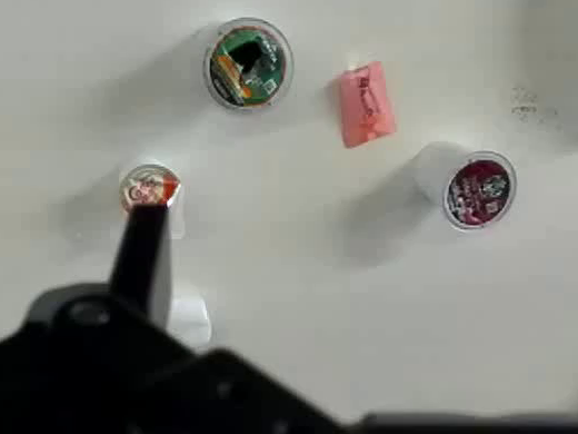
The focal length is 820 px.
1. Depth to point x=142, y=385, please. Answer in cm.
It's roughly 9.6 cm from the lens.
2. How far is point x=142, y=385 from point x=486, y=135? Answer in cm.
About 45.2 cm apart.
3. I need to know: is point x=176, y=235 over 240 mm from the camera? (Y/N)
Y.
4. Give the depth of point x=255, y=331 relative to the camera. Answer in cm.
Its depth is about 51.3 cm.
